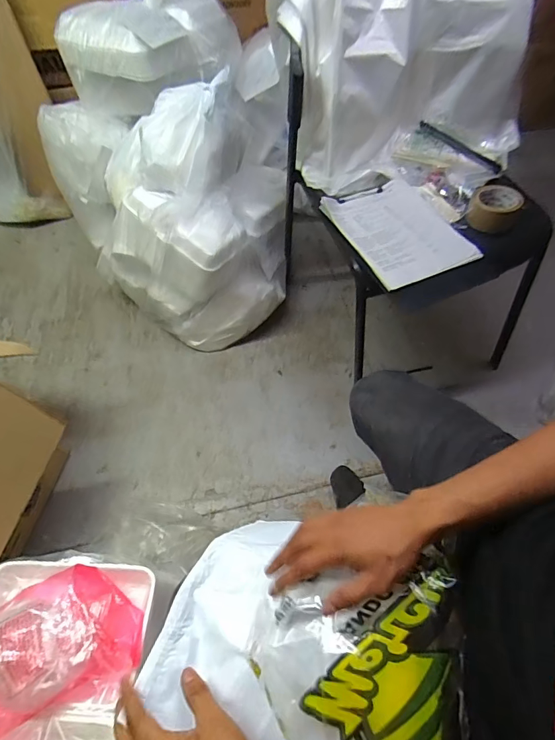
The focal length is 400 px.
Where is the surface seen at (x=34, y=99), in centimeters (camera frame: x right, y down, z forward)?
(-80.9, -90.4, 144.1)

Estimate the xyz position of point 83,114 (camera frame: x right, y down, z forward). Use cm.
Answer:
(-55.9, -73.9, 123.7)

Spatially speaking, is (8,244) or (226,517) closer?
(226,517)

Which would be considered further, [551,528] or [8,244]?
[8,244]

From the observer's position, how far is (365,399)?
716mm

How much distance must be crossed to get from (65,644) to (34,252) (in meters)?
1.47

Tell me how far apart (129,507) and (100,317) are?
707mm

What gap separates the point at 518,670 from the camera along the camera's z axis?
290 millimetres

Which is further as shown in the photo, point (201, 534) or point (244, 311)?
point (244, 311)

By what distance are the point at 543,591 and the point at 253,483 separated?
77.7 centimetres

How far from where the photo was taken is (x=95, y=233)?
1.33 metres

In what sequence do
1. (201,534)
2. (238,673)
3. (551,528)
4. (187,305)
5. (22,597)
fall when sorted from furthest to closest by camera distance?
1. (187,305)
2. (201,534)
3. (22,597)
4. (238,673)
5. (551,528)

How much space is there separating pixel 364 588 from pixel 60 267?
1.58 m

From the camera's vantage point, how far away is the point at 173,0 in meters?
1.15

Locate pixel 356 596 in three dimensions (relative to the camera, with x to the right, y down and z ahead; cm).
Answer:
(7.4, 21.0, 36.5)

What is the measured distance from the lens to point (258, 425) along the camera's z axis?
3.528 ft

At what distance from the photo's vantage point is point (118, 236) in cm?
112.0

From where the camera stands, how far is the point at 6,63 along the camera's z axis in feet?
4.44

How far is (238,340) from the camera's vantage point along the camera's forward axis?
125.6 centimetres

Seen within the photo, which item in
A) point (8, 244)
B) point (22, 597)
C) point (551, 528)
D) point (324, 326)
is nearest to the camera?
point (551, 528)

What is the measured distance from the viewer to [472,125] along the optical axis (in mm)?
974

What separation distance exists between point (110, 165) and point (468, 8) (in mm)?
964

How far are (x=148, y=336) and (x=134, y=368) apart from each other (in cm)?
13.1
